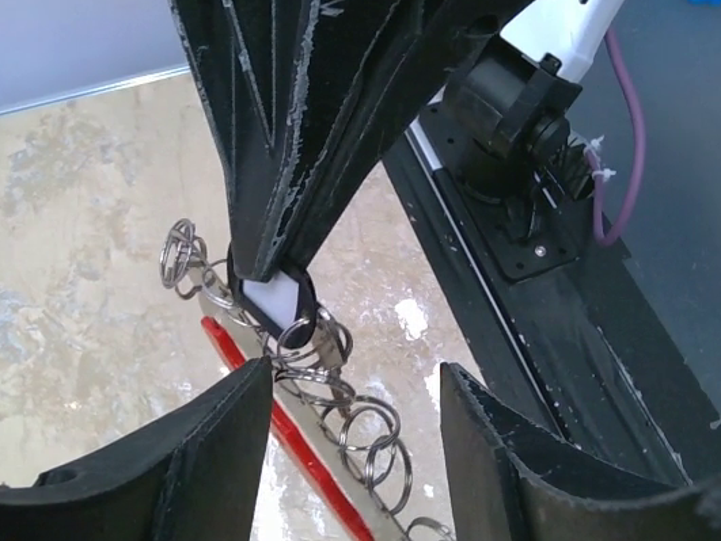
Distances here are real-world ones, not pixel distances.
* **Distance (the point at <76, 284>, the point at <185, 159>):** 148 mm
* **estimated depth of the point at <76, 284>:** 446 mm
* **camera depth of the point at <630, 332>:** 410 mm
